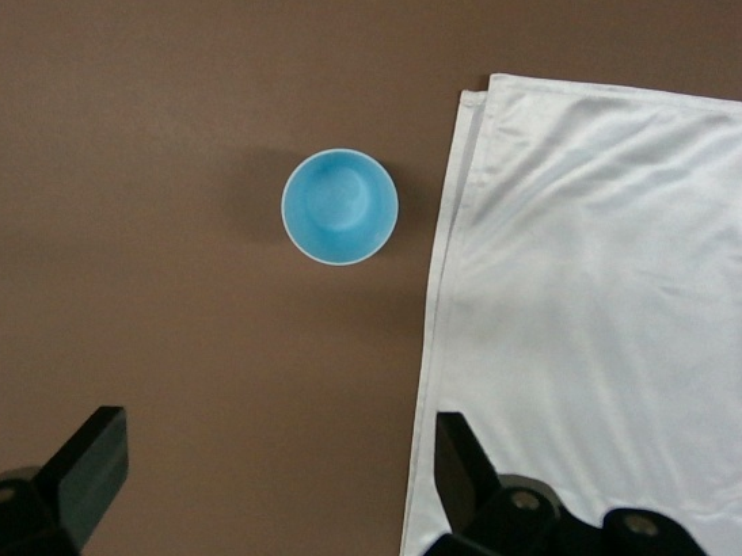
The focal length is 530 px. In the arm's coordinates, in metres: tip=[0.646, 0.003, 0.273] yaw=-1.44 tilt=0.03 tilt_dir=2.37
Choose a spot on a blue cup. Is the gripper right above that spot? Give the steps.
Blue cup: at (339, 204)
Where the gripper would land: (311, 275)
Gap right in the image: about 0.024 m
Gap up in the image: about 0.058 m
Image right, in the arm's axes = (cos(yaw), sin(yaw)) = (cos(-1.44), sin(-1.44)) = (0.130, -0.991)
Image up, in the arm's axes = (-sin(yaw), cos(yaw)) = (0.991, 0.130)
Move = gap right * image right + gap up * image up = 0.024 * (0.130, -0.991) + 0.058 * (0.991, 0.130) = (0.061, -0.016) m
Target = tip + move = (0.646, 0.003) + (0.061, -0.016) = (0.707, -0.013) m
Distance to move = sqrt(0.061^2 + (-0.016)^2) = 0.063 m
Lined up (within 0.02 m)? 0.063 >= 0.02, so no
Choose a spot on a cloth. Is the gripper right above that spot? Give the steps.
Cloth: at (586, 308)
Where the gripper would land: (311, 275)
Gap right in the image: about 0.228 m
Gap up in the image: about -0.032 m
Image right, in the arm's axes = (cos(yaw), sin(yaw)) = (cos(-1.44), sin(-1.44)) = (0.130, -0.991)
Image up, in the arm's axes = (-sin(yaw), cos(yaw)) = (0.991, 0.130)
Move = gap right * image right + gap up * image up = 0.228 * (0.130, -0.991) + (-0.032) * (0.991, 0.130) = (-0.002, -0.230) m
Target = tip + move = (0.646, 0.003) + (-0.002, -0.230) = (0.644, -0.227) m
Distance to move = sqrt((-0.002)^2 + (-0.230)^2) = 0.230 m
Lined up (within 0.02 m)? 0.230 >= 0.02, so no
